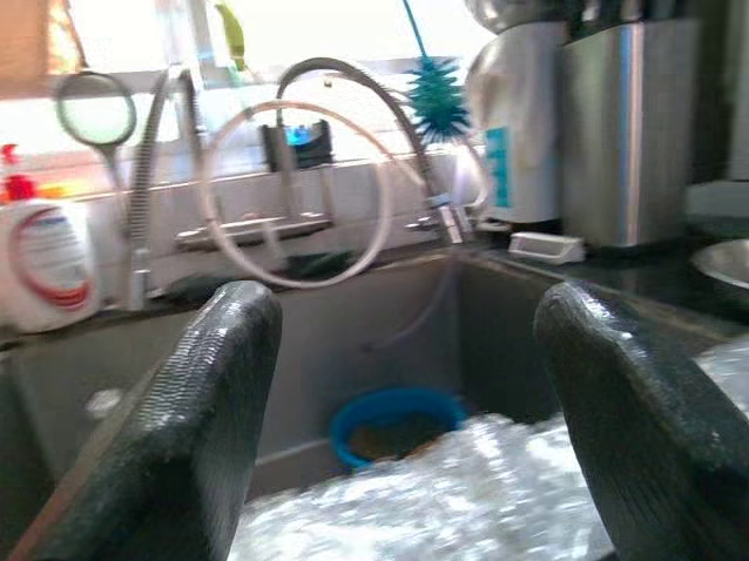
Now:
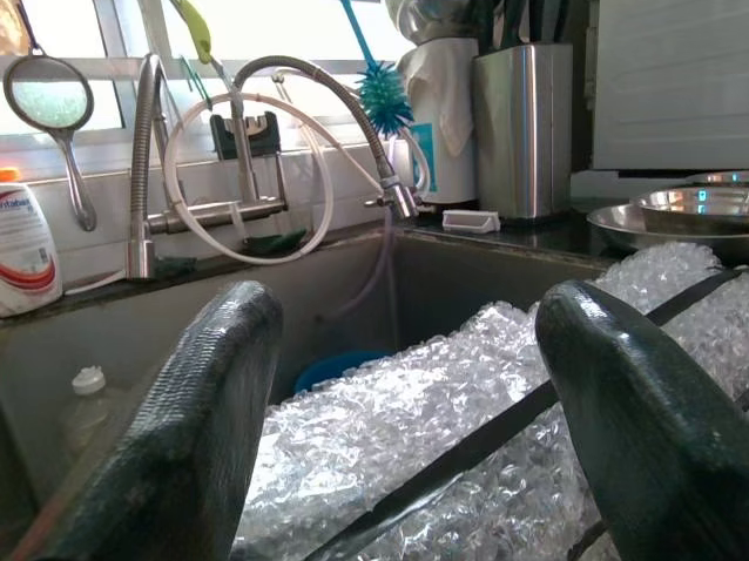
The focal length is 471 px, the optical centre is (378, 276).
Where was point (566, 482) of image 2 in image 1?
out of view
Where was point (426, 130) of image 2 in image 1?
[501, 136]
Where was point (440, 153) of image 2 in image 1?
[515, 163]
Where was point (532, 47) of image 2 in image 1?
[635, 27]
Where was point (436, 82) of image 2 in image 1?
[512, 79]
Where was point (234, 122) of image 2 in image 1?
[276, 132]
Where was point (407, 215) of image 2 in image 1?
[457, 241]
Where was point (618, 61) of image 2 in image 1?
out of view
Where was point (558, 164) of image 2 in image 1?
[669, 179]
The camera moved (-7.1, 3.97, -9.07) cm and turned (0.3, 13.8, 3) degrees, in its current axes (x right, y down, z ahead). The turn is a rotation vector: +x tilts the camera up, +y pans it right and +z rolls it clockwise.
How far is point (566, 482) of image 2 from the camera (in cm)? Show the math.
Match in image 1: out of view, so can't triangulate
Depth by eye ~ 17.3 cm
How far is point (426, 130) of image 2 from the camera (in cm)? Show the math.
Match in image 1: (501, 136)
Lens distortion: small
Without the rotation = (501, 136) rotated by (-0.3, -13.8, -3) degrees = (378, 140)
Disparity in x = 378 - 426 = -48 px
Pixels from centre = 378 - 378 = 0 px
Depth = (focal length * move right - pixels from centre * move ahead) / disparity = (471 * (-7.1) - 0 * (-9.07)) / (-48) = (-3344.1 - 0) / (-48) = -3344.1 / (-48) = 69.7 cm
